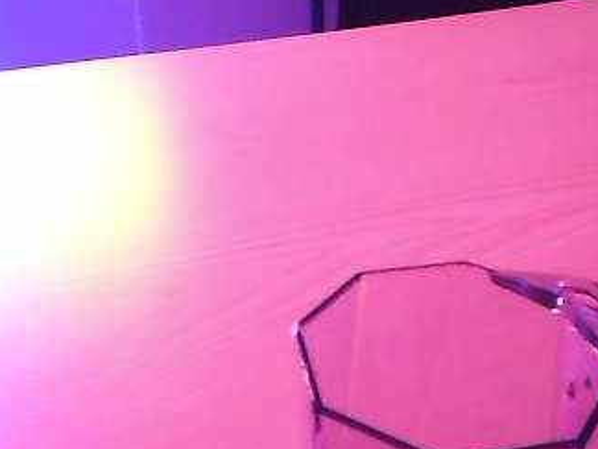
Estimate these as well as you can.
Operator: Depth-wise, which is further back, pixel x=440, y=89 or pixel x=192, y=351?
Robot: pixel x=440, y=89
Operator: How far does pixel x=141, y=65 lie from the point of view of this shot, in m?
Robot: 0.723
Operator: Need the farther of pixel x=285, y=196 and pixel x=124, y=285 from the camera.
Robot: pixel x=285, y=196
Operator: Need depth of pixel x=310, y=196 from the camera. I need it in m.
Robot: 0.504
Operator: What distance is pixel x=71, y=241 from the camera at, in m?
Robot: 0.460
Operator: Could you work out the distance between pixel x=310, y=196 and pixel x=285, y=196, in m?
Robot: 0.015
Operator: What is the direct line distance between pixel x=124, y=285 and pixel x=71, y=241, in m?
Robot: 0.057
